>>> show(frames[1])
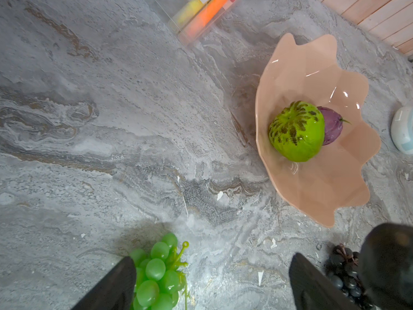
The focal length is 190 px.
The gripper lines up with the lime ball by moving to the right.
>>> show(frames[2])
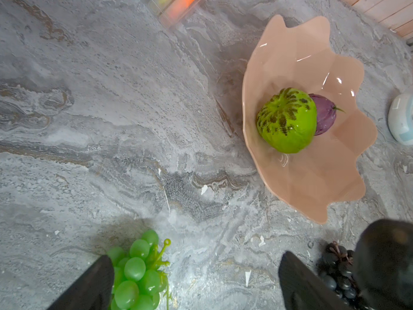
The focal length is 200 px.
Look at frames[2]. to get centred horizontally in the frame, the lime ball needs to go left.
